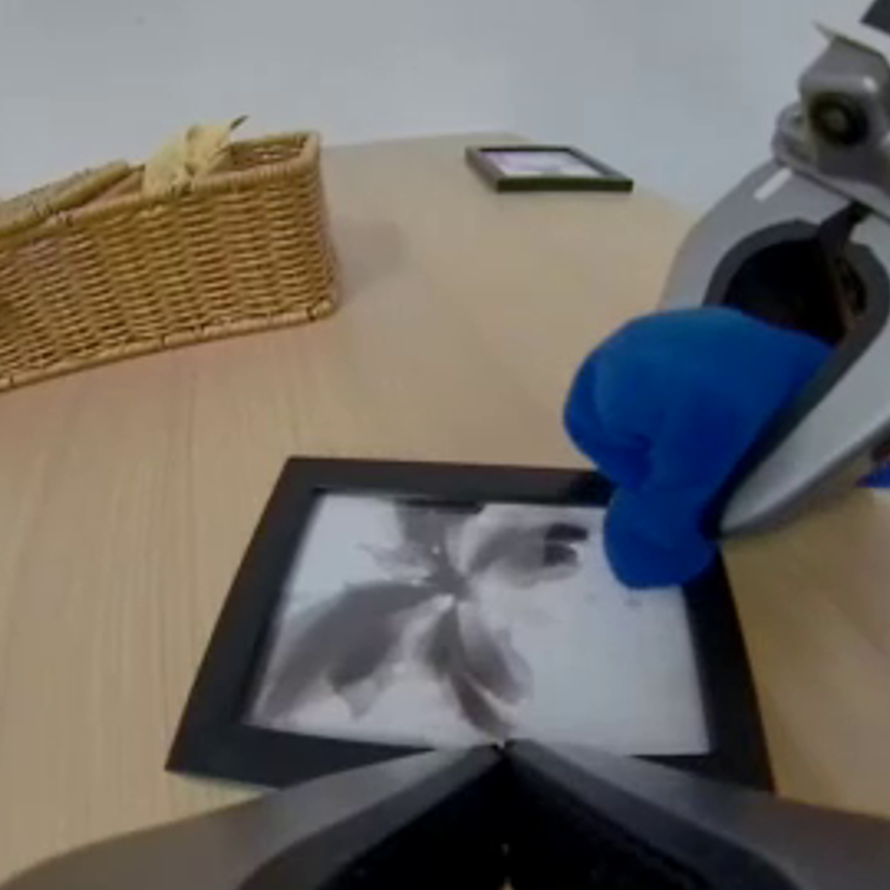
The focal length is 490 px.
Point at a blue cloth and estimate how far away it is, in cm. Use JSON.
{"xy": [687, 426], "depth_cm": 11.3}
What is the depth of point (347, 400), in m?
0.226
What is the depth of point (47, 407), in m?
0.230
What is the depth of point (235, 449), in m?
0.204
